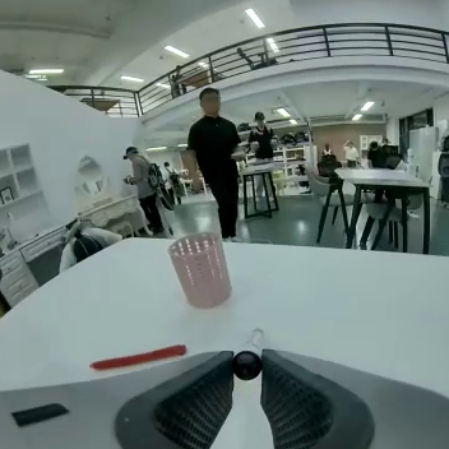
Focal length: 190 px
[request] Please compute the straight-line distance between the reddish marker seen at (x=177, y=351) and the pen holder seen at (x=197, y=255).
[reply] 13.4 cm
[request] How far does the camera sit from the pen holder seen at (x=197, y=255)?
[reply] 27.4 cm
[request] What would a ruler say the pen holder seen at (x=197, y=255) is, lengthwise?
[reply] 12.3 cm
